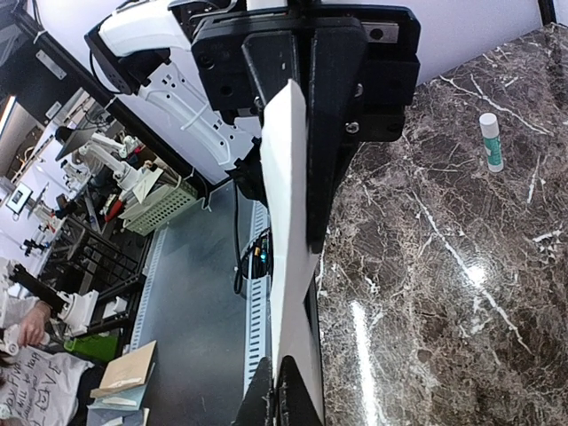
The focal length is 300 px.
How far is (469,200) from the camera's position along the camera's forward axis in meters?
0.354

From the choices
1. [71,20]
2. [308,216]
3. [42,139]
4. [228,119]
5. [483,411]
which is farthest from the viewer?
[42,139]

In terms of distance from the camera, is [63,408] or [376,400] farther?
[63,408]

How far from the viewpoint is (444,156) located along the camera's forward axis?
419mm

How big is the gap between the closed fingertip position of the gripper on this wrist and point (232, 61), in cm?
12.0

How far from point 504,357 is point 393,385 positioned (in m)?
0.126

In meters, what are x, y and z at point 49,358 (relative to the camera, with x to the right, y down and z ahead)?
(-0.753, 0.479, 0.738)

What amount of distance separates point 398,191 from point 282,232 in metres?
0.403

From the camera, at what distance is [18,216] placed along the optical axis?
2464mm

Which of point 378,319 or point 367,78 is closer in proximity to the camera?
point 367,78

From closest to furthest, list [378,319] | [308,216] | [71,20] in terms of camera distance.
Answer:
[308,216] < [378,319] < [71,20]

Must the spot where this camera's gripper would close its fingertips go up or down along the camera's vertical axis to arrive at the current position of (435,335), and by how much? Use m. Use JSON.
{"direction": "down", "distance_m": 0.084}

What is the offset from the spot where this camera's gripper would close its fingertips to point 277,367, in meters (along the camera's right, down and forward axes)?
(0.000, -0.008, -0.014)

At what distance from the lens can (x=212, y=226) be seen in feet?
2.302

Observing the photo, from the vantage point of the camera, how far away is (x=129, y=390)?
0.505 meters

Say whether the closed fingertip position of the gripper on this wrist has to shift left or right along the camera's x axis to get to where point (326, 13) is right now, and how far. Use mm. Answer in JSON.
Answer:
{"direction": "right", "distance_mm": 22}

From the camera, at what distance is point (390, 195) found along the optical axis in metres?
0.445

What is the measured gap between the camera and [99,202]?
10.331 feet

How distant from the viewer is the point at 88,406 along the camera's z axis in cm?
51.8

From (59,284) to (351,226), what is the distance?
121.86 inches

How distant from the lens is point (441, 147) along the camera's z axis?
43.2cm

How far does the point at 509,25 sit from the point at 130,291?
1.178 meters

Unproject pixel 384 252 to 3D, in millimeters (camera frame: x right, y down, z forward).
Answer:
(149, 53, 395)

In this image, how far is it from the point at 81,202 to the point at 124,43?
3412 mm

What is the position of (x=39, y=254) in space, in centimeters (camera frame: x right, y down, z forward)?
(-260.6, 44.6, 264.0)

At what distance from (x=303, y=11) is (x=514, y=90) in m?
0.507
